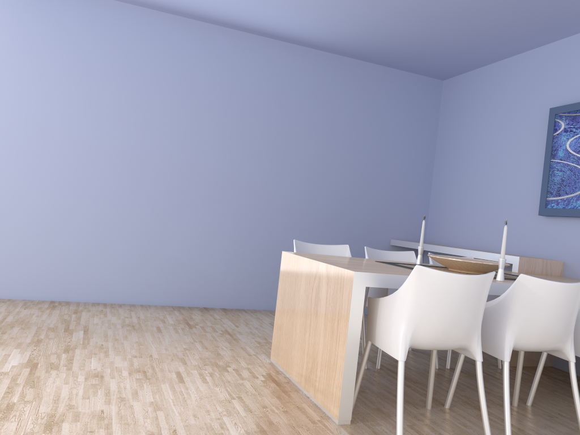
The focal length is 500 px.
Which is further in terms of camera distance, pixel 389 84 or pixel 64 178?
pixel 389 84

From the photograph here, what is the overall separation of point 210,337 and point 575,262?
9.37 feet

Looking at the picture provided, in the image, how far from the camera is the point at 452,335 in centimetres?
226

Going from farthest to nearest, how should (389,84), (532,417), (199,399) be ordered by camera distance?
(389,84) > (532,417) > (199,399)

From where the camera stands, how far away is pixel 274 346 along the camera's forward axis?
10.6 feet

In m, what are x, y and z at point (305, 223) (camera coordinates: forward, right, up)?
(5.18, 0.15, -0.06)

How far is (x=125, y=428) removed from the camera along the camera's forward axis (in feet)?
6.76

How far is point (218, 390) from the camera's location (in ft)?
8.59

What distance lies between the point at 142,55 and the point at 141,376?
303 centimetres

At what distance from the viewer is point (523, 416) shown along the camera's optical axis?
274 centimetres

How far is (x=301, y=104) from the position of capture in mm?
5117

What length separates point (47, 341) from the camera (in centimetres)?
316

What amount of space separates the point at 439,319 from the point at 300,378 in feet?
3.12

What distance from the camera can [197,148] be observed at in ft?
15.6

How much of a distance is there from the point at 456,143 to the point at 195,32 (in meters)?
2.91

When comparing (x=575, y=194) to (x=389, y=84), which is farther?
(x=389, y=84)

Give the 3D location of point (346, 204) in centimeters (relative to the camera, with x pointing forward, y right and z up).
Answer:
(534, 60, 14)

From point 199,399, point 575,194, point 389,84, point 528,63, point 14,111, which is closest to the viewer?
point 199,399

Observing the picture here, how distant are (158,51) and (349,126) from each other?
6.69 feet

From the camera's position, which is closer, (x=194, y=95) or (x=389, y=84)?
(x=194, y=95)

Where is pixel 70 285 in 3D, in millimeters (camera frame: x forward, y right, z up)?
(4415, -1929, -600)

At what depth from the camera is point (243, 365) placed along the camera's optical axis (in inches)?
123

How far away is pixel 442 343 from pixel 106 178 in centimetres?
335
